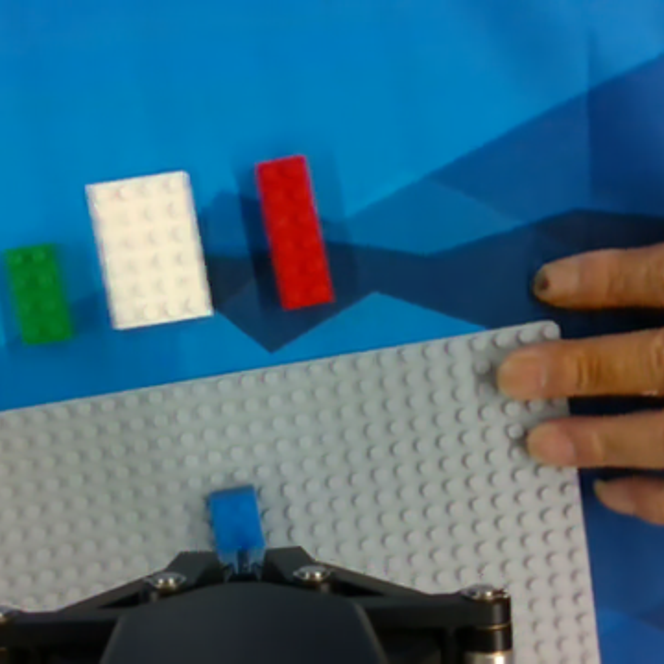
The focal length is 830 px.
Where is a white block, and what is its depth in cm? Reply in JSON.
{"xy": [141, 205], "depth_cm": 27.7}
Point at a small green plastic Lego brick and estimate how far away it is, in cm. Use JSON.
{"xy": [34, 270], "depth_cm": 27.2}
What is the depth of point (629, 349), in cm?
26.0
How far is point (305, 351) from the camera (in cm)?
28.6
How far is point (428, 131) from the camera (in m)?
0.28
